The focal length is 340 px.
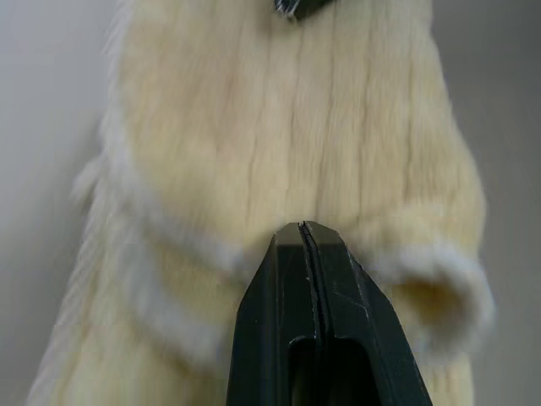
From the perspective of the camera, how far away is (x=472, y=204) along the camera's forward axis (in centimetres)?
9.5

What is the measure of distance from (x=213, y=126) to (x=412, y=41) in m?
0.082

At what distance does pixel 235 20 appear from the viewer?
0.128 m

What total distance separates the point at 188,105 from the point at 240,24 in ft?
0.144

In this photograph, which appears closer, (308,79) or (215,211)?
(215,211)

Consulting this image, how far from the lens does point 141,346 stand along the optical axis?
81 millimetres

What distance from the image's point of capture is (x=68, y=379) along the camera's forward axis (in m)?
0.081

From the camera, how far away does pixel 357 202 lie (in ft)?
0.310

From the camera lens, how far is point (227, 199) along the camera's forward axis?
9.6 cm

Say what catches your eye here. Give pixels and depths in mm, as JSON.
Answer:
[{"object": "towel", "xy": [253, 127], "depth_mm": 110}]

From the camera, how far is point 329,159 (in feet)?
0.341

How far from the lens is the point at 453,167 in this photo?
0.099 metres

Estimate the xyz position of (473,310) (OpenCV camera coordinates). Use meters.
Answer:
(0.047, 0.025, 0.076)

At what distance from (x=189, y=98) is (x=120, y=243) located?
0.172 ft

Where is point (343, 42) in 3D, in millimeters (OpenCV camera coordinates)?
(27, -59, 121)

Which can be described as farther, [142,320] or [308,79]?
[308,79]
